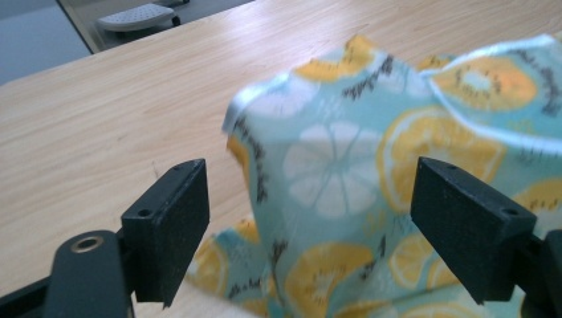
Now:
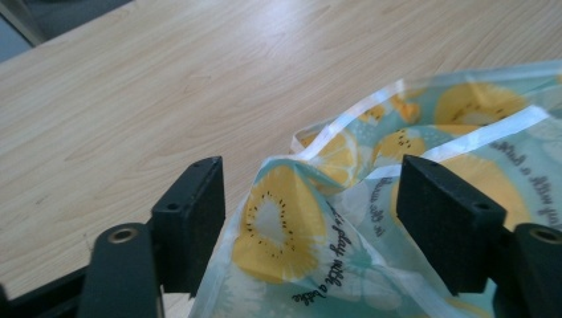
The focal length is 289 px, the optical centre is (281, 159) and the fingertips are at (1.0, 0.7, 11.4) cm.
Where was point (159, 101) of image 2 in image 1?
[223, 79]
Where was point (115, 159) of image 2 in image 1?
[183, 114]
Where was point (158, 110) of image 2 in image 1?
[221, 85]
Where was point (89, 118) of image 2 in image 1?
[165, 87]
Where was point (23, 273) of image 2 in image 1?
[102, 184]
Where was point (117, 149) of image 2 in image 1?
[185, 108]
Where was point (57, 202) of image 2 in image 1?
[134, 139]
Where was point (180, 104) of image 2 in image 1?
[240, 81]
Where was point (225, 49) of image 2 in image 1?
[279, 48]
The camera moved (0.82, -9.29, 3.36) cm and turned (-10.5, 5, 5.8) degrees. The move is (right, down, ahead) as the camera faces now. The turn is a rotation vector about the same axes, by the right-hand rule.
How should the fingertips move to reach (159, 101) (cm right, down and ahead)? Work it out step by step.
Same point in image 1: (223, 79)
Lens distortion: small
Without the rotation = (223, 79) rotated by (10.5, -5, -5.8) degrees = (180, 24)
Disparity in y = 24 − 101 = -77 px
Pixels from centre = 24 − 159 = -135 px
Depth = (focal length × move down − pixels from centre × move ahead) ÷ disparity = (289 × (-9.29) − (-135) × 3.36) ÷ (-77) = (-2684.81 − (-453.6)) ÷ (-77) = -2231.21 ÷ (-77) = 29.0 cm
Right of the camera = (x − centre x) × depth ÷ focal length = (159 − 281) × 29.0 ÷ 289 = -12.2 cm
Down from the camera = (y − centre y) × depth ÷ focal length = (101 − 159) × 29.0 ÷ 289 = -5.8 cm
From the fingertips = (right, down, depth) − fingertips = (-12.2, -5.8, 29.0) − (1.0, 0.7, 11.4) = (-13.2, -6.5, 17.6) cm
If I closed now, would that point be between the fingertips? no
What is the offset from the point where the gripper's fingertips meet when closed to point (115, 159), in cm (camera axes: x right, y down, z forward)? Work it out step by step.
Same point in image 1: (183, 114)
Lens distortion: small
Without the rotation = (183, 114) rotated by (10.5, -5, -5.8) degrees = (141, 67)
Disparity in y = 67 − 159 = -92 px
Pixels from centre = 67 − 159 = -92 px
Depth = (focal length × move down − pixels from centre × move ahead) ÷ disparity = (289 × (-9.29) − (-92) × 3.36) ÷ (-92) = (-2684.81 − (-309.12)) ÷ (-92) = -2375.69 ÷ (-92) = 25.8 cm
Right of the camera = (x − centre x) × depth ÷ focal length = (115 − 281) × 25.8 ÷ 289 = -14.8 cm
Down from the camera = (y − centre y) × depth ÷ focal length = (159 − 159) × 25.8 ÷ 289 = 0.0 cm
From the fingertips = (right, down, depth) − fingertips = (-14.8, 0.0, 25.8) − (1.0, 0.7, 11.4) = (-15.8, -0.7, 14.4) cm
If I closed now, would that point be between the fingertips? no
